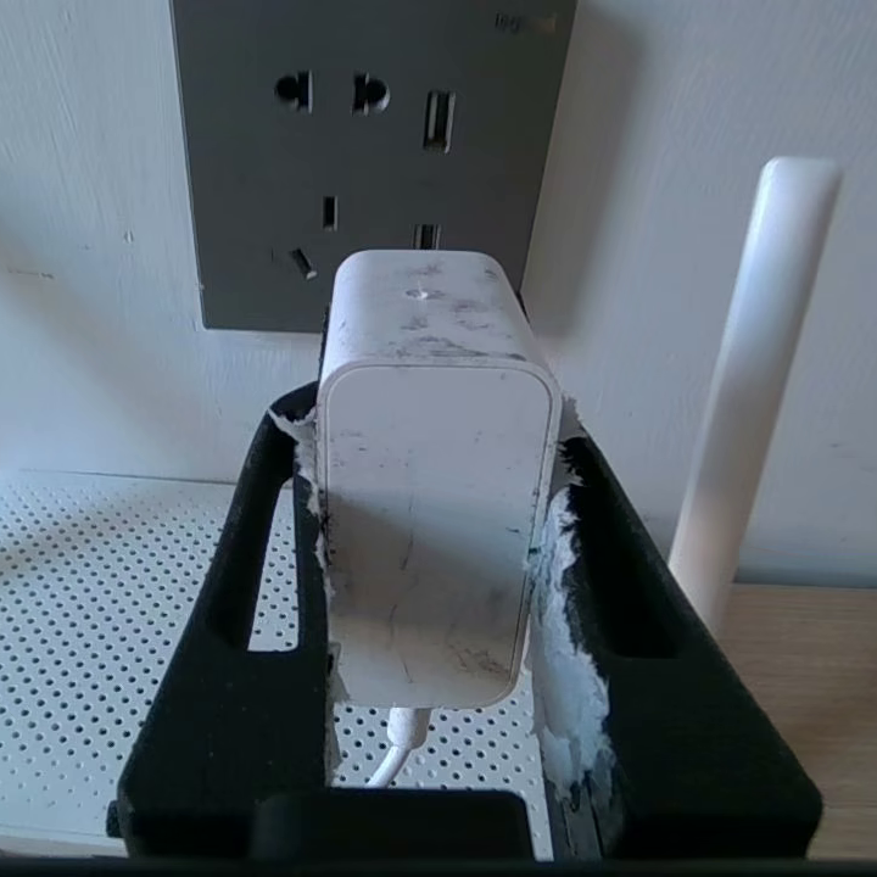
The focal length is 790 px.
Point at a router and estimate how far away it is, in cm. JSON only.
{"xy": [57, 658], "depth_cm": 23.4}
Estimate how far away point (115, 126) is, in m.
0.21
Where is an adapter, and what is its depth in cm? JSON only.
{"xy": [435, 487], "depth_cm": 10.0}
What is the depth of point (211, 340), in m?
0.25
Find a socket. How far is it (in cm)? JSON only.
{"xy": [367, 160], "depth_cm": 20.0}
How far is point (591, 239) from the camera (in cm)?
22.9
